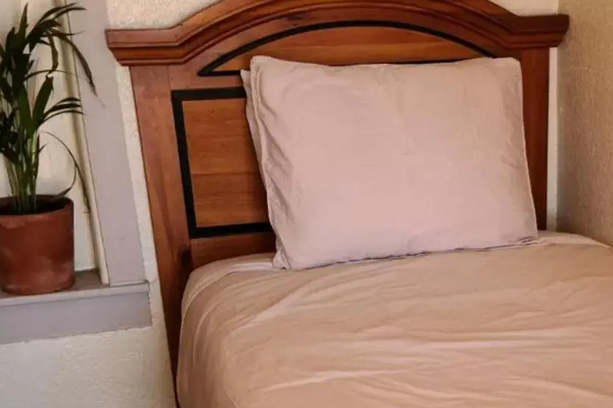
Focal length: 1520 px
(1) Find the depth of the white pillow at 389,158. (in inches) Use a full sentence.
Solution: The estimated depth of the white pillow at 389,158 from the camera is 134.9 inches.
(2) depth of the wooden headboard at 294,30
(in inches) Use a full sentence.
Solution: The wooden headboard at 294,30 has a depth from the camera of 141.7 inches.
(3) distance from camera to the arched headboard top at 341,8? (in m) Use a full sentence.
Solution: The arched headboard top at 341,8 has a depth from the camera of 3.622 meters.
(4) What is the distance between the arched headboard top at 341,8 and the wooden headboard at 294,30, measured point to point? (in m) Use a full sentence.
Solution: A straight line from the arched headboard top at 341,8 to the wooden headboard at 294,30 would be 0.125 meters long.
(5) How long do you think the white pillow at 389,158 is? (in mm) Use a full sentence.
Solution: End to end, the white pillow at 389,158 spans about 611 millimeters.
